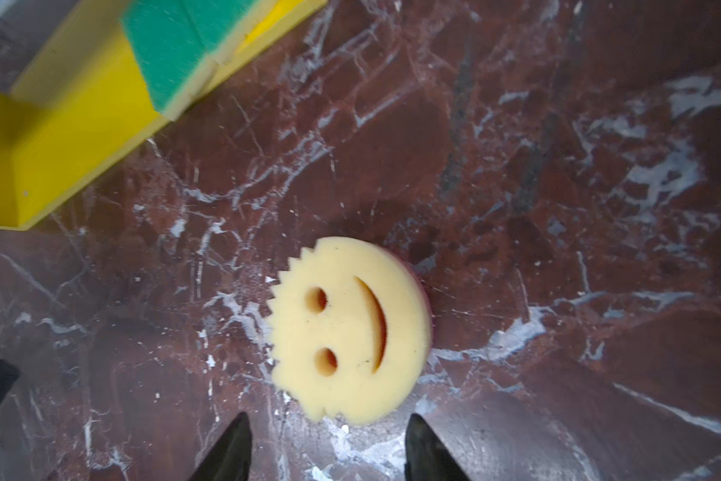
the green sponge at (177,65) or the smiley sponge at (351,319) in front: smiley sponge
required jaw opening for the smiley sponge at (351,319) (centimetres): 9.8
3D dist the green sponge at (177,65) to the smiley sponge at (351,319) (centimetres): 24.6
